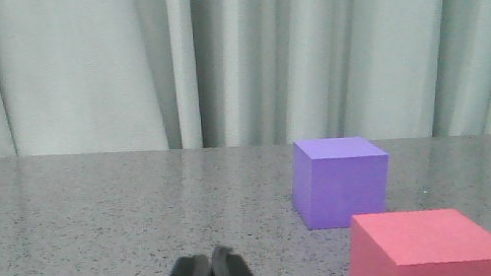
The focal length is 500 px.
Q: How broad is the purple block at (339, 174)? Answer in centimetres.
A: It measures about 7.8 cm.
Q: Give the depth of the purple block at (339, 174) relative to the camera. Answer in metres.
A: About 0.388 m.
